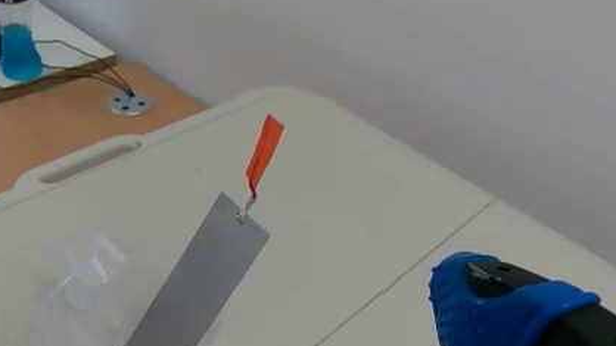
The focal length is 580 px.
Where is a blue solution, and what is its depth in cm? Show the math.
Position in the image: (21, 62)
Opposite edges: (21, 24), (21, 80)
Span in pixels = 80 - 24 = 56 px
True span ≈ 8.9 cm
Depth = focal length * true span / span in pixels = 580 * 8.9 / 56 = 92.2 cm
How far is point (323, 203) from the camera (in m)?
0.510
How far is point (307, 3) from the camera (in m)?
0.752
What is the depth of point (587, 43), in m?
0.549
